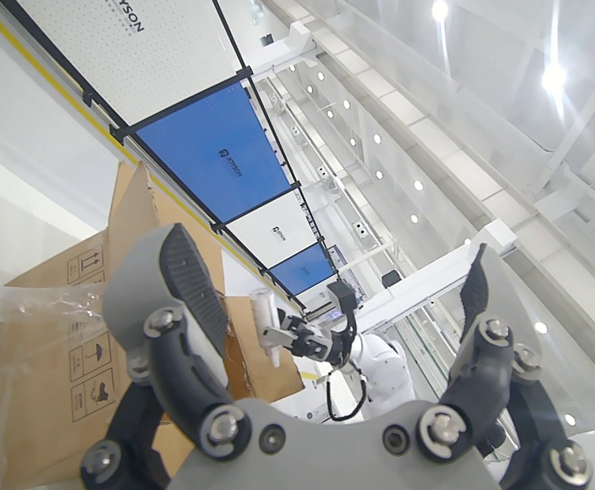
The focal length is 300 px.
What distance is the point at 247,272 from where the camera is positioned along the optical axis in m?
4.31

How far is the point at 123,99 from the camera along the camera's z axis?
7.396 feet

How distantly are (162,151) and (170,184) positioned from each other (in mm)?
387

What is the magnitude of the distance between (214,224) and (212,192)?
526 mm

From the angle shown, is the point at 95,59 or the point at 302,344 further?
the point at 95,59

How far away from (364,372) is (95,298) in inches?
17.12

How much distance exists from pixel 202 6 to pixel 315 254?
3902 millimetres

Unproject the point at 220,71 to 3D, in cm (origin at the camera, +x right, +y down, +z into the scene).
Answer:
(-61.4, -137.8, 233.0)

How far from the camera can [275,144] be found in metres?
3.13

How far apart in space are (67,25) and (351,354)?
249.5cm

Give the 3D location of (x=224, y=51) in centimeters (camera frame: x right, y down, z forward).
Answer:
(-56.1, -148.2, 222.4)

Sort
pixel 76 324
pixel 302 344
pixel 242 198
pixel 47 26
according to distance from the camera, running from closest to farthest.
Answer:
pixel 76 324 < pixel 302 344 < pixel 47 26 < pixel 242 198

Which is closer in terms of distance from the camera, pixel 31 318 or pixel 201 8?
pixel 31 318

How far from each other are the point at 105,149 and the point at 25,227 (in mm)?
2071

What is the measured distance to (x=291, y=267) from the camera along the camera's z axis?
5.29m

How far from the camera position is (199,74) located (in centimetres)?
229.6

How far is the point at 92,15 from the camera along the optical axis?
179.6cm

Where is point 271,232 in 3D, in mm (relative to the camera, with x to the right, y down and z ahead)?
(-361, -187, 4237)

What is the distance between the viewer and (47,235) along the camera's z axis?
20.19 inches

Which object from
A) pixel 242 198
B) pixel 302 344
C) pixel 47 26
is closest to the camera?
pixel 302 344

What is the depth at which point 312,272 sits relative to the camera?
577.8 centimetres

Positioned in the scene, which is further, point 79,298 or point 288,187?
point 288,187

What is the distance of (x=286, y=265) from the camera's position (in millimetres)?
5168
